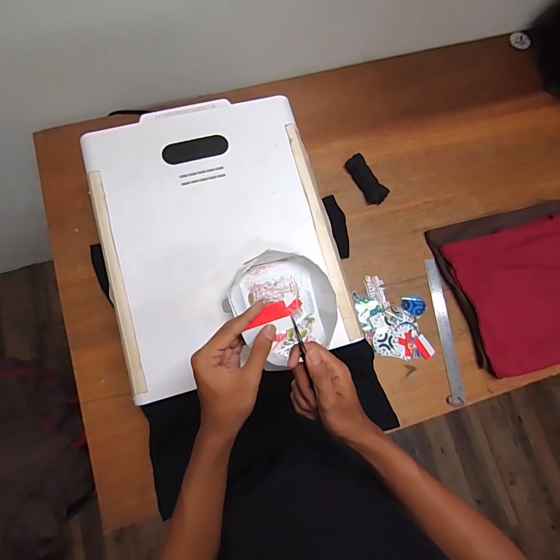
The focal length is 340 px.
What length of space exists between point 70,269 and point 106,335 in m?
0.169

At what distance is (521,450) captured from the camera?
1.495m

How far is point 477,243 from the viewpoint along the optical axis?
0.814 meters

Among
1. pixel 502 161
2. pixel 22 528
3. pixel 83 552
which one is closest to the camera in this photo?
pixel 22 528

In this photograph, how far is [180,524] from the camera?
33.6 cm

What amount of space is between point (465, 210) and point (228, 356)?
2.430ft

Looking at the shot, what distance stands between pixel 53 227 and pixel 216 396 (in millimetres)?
664

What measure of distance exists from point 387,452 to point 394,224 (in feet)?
1.891

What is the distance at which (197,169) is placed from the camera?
647 mm

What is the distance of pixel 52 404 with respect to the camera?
0.872 m

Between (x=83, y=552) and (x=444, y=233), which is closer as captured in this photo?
(x=444, y=233)

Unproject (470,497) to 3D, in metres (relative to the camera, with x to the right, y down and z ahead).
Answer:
(0.827, 0.945, 1.434)

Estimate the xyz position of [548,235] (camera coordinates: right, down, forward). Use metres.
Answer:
(0.648, -0.105, 0.825)

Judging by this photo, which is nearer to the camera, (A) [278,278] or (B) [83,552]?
(A) [278,278]

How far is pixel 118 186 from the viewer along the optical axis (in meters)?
0.627

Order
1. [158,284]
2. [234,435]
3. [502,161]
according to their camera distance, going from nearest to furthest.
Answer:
[234,435], [158,284], [502,161]

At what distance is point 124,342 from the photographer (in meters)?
0.567

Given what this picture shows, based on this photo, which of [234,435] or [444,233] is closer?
[234,435]

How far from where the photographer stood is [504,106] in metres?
0.933

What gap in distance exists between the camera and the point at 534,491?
146.5cm

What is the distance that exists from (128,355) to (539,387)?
5.872 feet

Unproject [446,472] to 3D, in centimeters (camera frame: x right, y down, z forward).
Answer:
(72.0, 83.5, 143.8)

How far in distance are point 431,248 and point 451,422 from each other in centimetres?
105.2
